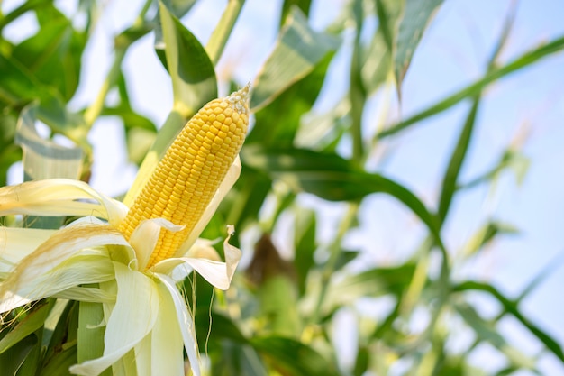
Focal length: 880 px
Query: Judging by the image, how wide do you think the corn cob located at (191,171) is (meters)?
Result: Around 0.051 m
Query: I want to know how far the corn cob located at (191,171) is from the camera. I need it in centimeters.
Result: Around 74.8 cm
